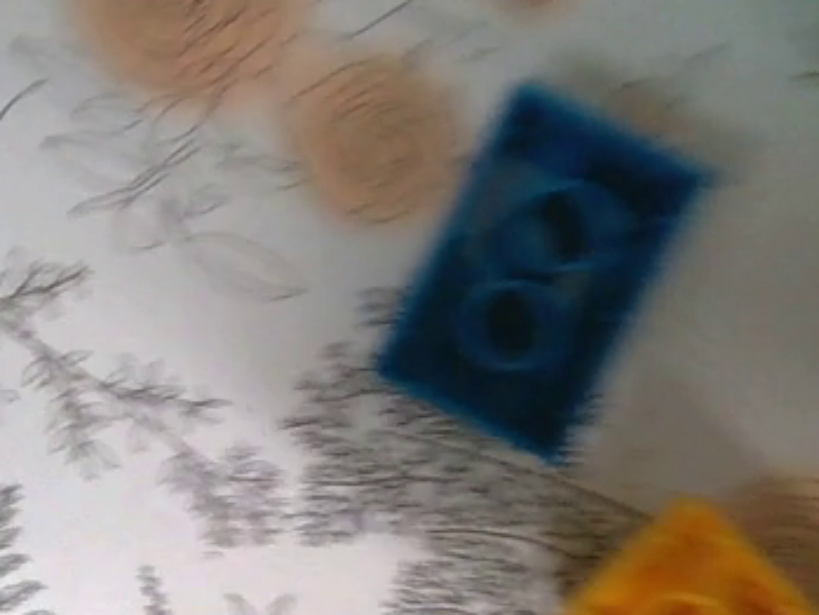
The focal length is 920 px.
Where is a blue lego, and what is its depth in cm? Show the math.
Pixel: (573, 207)
Edges: (463, 416), (617, 126)
Size in the image = sqrt((617 - 463)**2 + (416 - 126)**2) = 328 px
Real size ~ 4.7 cm
Distance = focal length * real size / size in the image = 920 * 4.7 / 328 = 13.2 cm
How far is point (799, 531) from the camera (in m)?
0.157
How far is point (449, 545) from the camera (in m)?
0.160
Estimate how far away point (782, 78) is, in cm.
15.0
